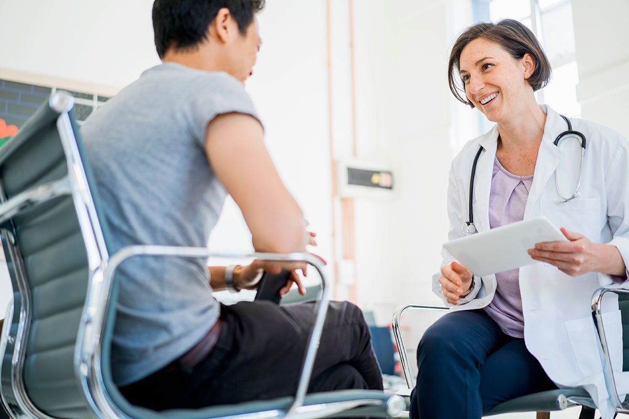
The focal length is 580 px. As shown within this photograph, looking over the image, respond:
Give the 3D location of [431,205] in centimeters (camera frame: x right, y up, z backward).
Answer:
(86, 3, -428)

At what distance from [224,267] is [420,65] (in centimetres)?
356

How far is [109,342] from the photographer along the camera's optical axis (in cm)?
83

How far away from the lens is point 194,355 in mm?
911

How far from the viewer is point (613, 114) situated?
2947mm

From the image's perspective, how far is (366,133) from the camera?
4562 millimetres

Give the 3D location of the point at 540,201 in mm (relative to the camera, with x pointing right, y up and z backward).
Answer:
(616, 21, -1582)

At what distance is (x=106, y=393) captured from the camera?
2.66ft

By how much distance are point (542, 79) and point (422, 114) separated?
2.58m

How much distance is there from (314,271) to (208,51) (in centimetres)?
282

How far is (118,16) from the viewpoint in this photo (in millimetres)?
3557

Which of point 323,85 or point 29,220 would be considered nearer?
point 29,220

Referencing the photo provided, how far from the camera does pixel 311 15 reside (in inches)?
173

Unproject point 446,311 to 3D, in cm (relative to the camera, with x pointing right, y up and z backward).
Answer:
(42, -33, -185)

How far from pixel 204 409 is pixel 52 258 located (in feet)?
1.17

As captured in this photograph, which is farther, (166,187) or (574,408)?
(574,408)

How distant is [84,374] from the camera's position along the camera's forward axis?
0.79 meters

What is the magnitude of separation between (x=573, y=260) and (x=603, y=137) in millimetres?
457

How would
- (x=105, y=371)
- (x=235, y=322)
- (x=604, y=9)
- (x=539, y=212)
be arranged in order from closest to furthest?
(x=105, y=371) < (x=235, y=322) < (x=539, y=212) < (x=604, y=9)

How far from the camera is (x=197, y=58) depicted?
44.3 inches

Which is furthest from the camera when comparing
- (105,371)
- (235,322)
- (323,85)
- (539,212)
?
(323,85)

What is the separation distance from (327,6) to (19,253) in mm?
3841
